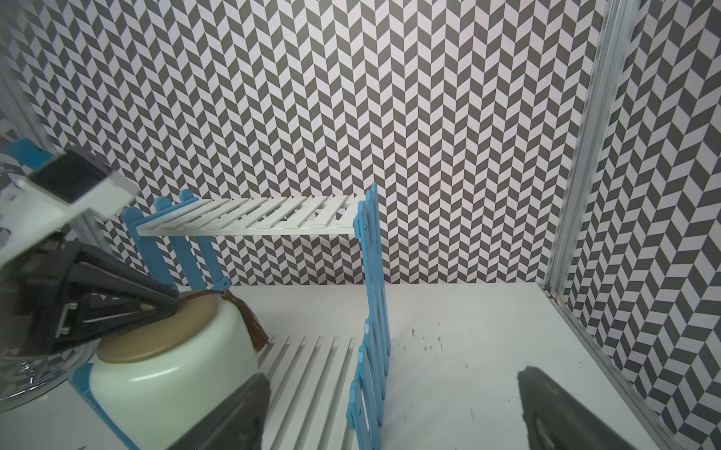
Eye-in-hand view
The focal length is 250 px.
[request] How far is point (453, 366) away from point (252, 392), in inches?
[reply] Close to 17.0 inches.
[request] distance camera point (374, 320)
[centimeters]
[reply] Maybe 32.2 centimeters.
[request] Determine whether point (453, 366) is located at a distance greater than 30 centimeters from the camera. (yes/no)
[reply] Yes
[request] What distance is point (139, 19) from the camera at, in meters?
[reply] Point (139, 19) sits about 0.483 meters away.
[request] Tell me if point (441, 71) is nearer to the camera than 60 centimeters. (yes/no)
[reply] Yes
